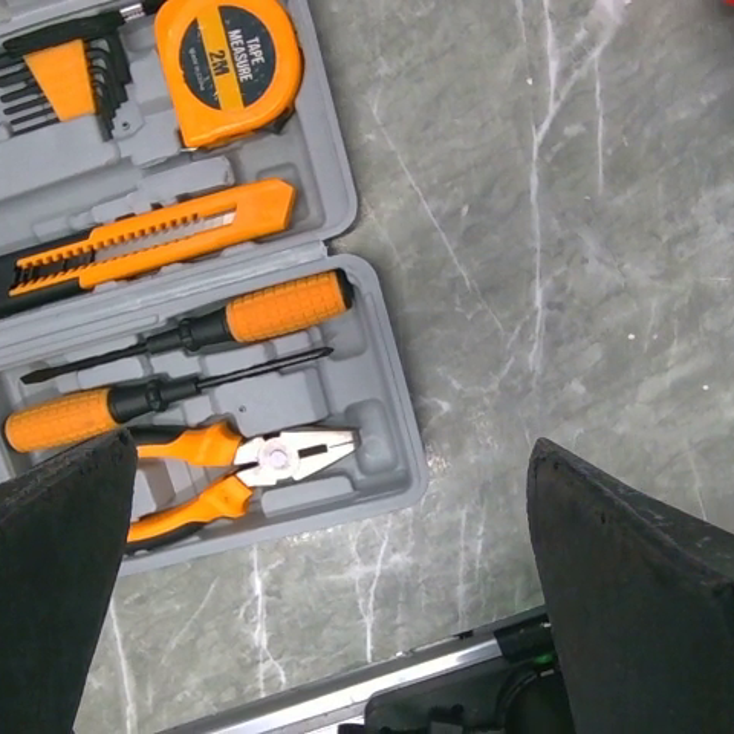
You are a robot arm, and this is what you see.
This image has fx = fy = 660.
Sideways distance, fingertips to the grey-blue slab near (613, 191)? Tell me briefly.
That's 12.2 cm to the right.
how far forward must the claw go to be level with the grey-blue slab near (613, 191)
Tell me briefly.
17.4 cm from the fingertips.
